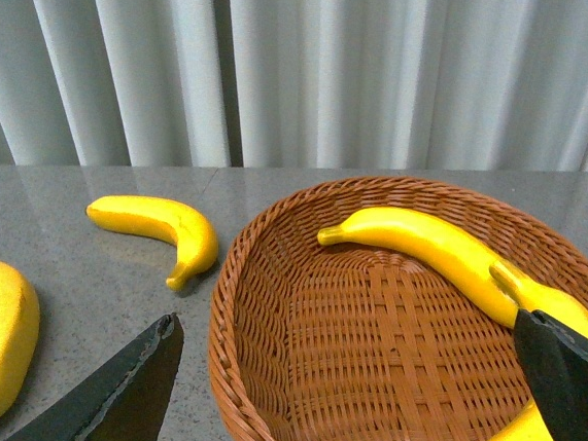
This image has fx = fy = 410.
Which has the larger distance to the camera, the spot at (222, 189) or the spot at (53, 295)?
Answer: the spot at (222, 189)
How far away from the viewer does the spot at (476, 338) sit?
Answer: 29.2 cm
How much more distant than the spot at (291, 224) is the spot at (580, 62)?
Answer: 19.2 cm
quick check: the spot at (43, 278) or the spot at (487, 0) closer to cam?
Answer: the spot at (43, 278)
